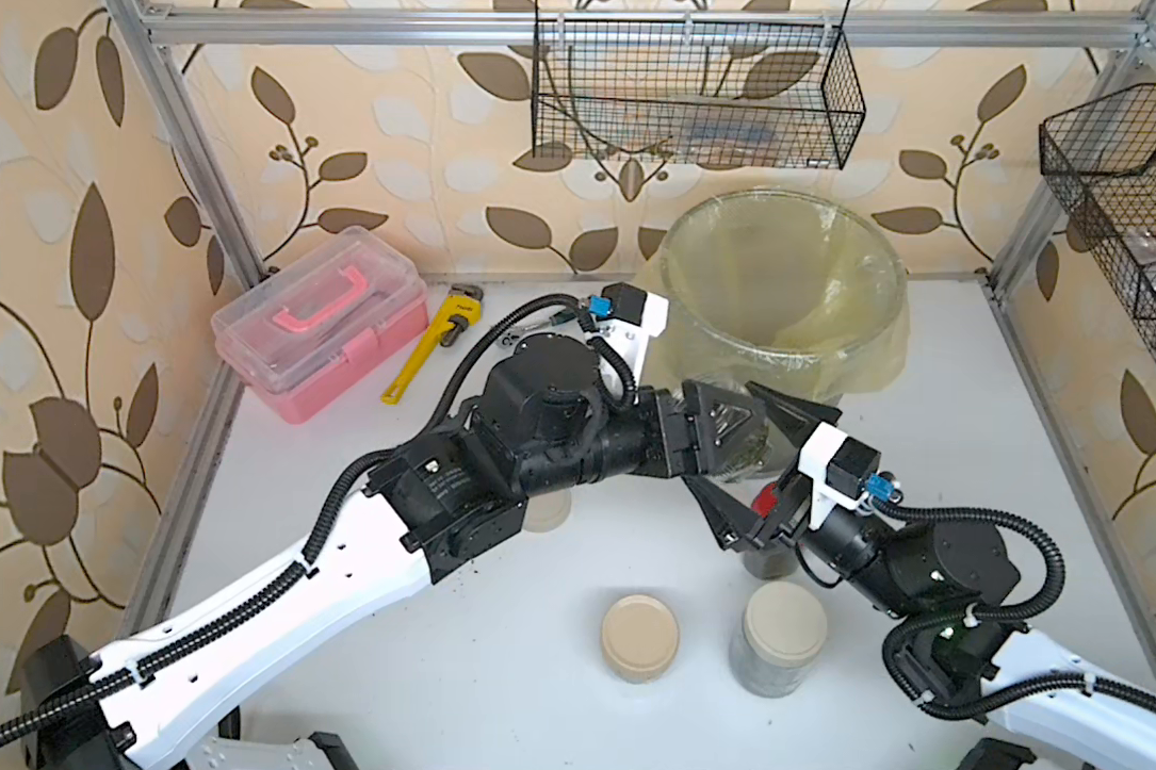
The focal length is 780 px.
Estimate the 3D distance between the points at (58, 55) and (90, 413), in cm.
38.4
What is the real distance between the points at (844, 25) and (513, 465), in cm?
69.6
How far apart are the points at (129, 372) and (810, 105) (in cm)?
89.3
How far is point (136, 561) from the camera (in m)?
0.984
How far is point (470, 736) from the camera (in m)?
0.834
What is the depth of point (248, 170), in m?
1.123
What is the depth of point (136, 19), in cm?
91.4
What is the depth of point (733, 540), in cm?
61.4
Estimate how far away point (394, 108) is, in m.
1.035
